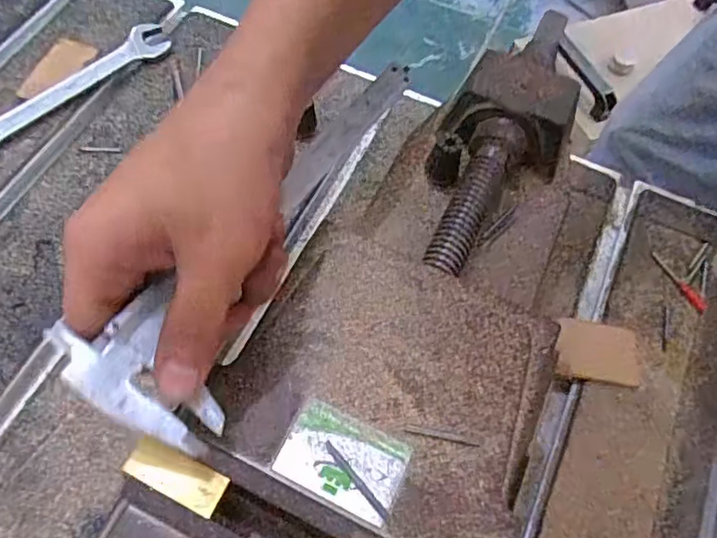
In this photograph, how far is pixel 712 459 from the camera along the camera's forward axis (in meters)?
0.38

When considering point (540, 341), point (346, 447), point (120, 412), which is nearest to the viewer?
point (120, 412)

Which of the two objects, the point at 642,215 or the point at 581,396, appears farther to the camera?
the point at 642,215

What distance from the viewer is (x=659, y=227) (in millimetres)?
457

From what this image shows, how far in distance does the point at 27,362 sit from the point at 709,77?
589 millimetres

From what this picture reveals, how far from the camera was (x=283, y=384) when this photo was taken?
0.868ft

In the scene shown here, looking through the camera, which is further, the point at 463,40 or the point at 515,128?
the point at 463,40

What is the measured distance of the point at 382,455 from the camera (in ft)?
0.84

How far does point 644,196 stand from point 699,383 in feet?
0.48

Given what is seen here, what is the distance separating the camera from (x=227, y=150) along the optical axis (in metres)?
0.21

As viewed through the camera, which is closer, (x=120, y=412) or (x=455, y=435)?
(x=120, y=412)

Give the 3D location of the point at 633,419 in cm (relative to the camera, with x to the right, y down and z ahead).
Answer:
(16.7, 9.2, 38.2)

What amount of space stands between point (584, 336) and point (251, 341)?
0.771 feet

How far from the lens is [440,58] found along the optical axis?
162.9cm

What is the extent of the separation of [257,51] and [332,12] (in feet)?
0.21

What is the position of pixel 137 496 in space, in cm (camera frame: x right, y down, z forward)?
(-8.8, 9.1, 23.6)

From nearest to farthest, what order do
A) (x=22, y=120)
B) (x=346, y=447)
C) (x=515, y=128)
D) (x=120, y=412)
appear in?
1. (x=120, y=412)
2. (x=346, y=447)
3. (x=515, y=128)
4. (x=22, y=120)

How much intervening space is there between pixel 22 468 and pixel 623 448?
1.149 ft

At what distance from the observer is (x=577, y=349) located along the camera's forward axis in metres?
0.40

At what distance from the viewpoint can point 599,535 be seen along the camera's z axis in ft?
1.15

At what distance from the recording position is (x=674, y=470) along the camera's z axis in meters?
0.37

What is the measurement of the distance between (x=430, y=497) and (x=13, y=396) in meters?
0.26

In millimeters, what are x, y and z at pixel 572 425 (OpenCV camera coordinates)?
(129, 95, 378)
